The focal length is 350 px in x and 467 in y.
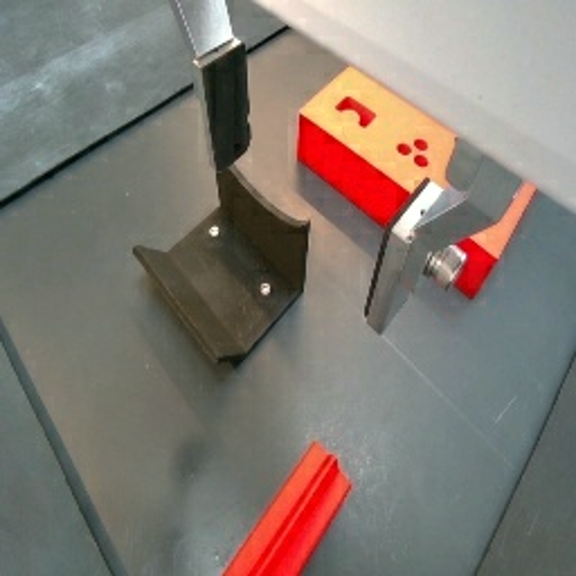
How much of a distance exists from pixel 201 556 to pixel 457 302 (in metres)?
0.280

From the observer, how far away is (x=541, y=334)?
12.83 inches

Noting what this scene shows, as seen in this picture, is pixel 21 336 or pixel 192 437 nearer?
pixel 192 437

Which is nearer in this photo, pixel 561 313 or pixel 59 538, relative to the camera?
pixel 59 538

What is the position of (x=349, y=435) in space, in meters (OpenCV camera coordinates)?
(0.055, 0.090, 0.284)

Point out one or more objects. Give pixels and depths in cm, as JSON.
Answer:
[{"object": "red board", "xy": [372, 147], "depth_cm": 36.2}, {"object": "dark fixture", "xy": [226, 282], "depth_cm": 33.8}]

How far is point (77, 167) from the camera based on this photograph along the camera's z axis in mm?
416

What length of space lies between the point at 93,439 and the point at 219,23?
0.828 ft

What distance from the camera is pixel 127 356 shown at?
31.0 cm

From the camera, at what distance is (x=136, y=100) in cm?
44.6

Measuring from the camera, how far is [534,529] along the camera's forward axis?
9.23 inches

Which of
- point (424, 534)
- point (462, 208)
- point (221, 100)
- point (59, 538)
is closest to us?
point (462, 208)

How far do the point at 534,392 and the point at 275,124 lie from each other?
355mm

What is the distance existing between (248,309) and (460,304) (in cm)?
20.4

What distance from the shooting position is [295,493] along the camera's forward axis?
0.796 feet

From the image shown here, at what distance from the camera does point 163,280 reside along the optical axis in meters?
0.303

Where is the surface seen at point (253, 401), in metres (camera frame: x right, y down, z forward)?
(-0.024, 0.072, 0.295)

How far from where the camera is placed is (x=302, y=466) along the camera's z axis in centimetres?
25.1
